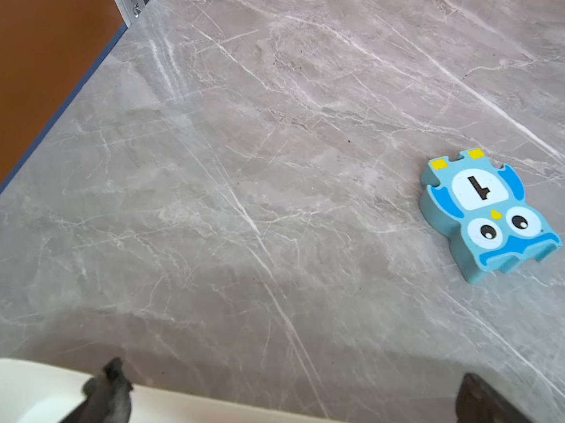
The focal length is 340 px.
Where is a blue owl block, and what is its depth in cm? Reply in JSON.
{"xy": [475, 206], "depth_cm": 18.7}
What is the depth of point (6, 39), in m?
0.283
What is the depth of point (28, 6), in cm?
29.8
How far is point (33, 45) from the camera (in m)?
0.306
